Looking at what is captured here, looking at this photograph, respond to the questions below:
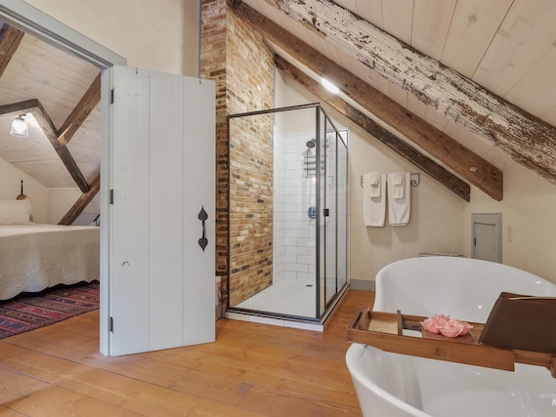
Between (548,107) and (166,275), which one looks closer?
(548,107)

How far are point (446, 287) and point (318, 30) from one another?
6.81 feet

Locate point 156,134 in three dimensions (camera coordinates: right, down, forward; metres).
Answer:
(-0.87, -0.53, 1.95)

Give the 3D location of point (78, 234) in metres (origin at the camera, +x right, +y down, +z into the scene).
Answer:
(-2.62, 0.35, 3.57)

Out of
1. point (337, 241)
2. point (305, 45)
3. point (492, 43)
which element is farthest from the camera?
point (337, 241)

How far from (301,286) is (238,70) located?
2572mm

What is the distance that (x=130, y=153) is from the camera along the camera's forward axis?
6.15ft

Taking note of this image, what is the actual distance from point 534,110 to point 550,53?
0.40 metres

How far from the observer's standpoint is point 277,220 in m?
3.59

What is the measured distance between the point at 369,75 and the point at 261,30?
4.38ft

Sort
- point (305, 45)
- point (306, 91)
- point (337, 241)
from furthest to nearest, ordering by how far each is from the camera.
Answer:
point (306, 91)
point (337, 241)
point (305, 45)

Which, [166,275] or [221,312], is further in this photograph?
[221,312]

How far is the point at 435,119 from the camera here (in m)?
2.02

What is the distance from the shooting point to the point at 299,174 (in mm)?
3554

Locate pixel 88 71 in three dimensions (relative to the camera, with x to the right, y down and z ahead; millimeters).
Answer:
(-2272, -1637, 3251)

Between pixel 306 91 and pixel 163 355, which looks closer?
pixel 163 355

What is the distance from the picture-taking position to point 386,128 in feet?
10.2

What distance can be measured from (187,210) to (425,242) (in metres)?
2.85

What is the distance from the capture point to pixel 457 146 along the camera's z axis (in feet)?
7.43

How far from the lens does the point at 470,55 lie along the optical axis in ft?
3.88

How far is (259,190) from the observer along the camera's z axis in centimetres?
326

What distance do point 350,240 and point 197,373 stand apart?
8.38ft

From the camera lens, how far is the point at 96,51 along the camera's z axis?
5.97 feet
